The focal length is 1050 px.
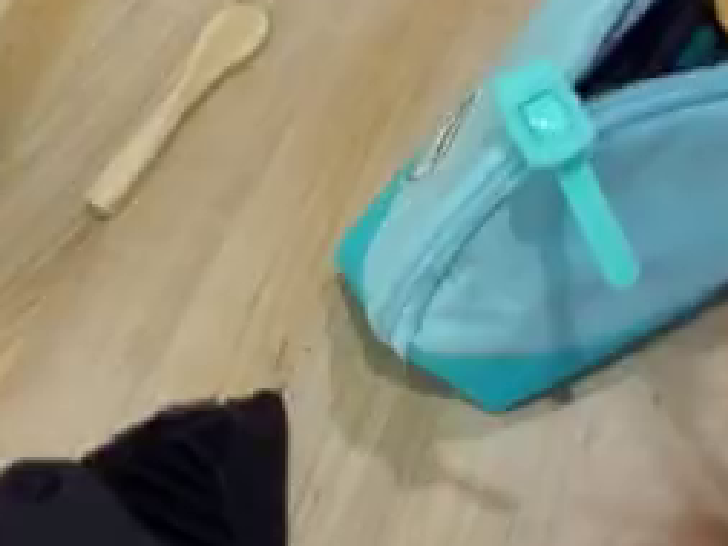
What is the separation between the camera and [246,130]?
39.2cm

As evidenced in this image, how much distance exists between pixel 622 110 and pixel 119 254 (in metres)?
0.18

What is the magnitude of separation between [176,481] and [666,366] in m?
0.22

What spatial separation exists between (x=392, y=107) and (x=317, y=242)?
2.65 inches

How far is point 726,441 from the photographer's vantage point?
317 millimetres

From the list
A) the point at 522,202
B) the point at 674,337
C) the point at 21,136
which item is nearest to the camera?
the point at 522,202

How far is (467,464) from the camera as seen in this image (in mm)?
313

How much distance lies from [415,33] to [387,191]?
4.14 inches

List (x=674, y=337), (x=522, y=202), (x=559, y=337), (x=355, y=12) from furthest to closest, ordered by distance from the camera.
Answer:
(x=355, y=12) > (x=674, y=337) > (x=559, y=337) > (x=522, y=202)

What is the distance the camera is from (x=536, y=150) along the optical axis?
25.3 centimetres

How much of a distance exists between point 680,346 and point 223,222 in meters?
0.16

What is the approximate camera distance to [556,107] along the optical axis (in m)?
0.26

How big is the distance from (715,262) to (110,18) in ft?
0.84

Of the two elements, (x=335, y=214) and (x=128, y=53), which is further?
(x=128, y=53)

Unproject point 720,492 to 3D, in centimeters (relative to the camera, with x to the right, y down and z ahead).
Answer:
(10.3, 6.4, 30.7)

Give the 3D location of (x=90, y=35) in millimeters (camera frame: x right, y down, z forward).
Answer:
(-111, -96, 424)

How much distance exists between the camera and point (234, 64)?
0.41 meters

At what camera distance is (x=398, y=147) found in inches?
15.18

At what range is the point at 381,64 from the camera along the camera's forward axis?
16.14 inches

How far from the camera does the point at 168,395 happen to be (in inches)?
12.93

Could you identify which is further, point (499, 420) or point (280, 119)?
point (280, 119)

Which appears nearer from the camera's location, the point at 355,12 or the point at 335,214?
the point at 335,214

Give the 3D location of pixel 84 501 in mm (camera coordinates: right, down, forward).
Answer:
(-38, 31, 139)
